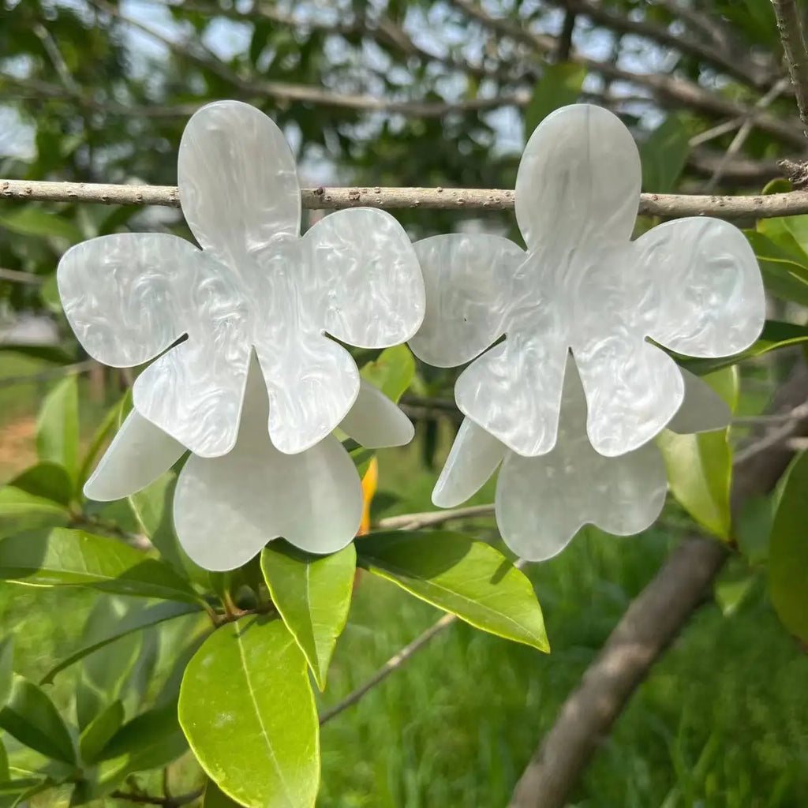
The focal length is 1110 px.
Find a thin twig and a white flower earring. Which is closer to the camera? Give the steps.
Thin twig: at (390, 667), depth: about 25.0 cm
White flower earring: at (248, 343), depth: about 18.5 cm
Comparison: 18.5 < 25.0
Answer: white flower earring
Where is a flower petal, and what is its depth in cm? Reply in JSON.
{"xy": [266, 496], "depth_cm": 19.8}
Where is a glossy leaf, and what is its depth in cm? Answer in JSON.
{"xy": [459, 579], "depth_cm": 20.0}
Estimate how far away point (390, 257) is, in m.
0.177
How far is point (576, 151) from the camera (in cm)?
17.9
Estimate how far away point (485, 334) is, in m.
0.186
